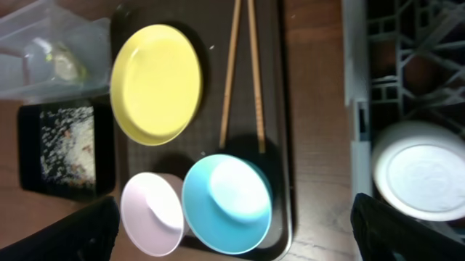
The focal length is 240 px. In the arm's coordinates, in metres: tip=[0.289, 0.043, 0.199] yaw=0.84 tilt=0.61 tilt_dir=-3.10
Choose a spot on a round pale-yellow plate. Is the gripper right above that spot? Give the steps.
Round pale-yellow plate: pixel (155, 90)
Spot straight below the gripper: (308, 158)
Offset right in the image ≈ -0.237 m
Offset up in the image ≈ 0.097 m
Image right, in the arm's axes = (cos(yaw), sin(yaw)) = (cos(0.84), sin(0.84)) = (0.667, 0.745)
Image up, in the arm's axes = (-sin(yaw), cos(yaw)) = (-0.745, 0.667)
Move = offset right * image right + offset up * image up = -0.237 * (0.667, 0.745) + 0.097 * (-0.745, 0.667) = (-0.230, -0.112) m
Target = tip + move = (0.289, 0.043) + (-0.230, -0.112) = (0.059, -0.069) m
Length of the move = sqrt((-0.230)^2 + (-0.112)^2) = 0.256 m
Lined up (within 0.02 m)? 0.256 >= 0.02, so no
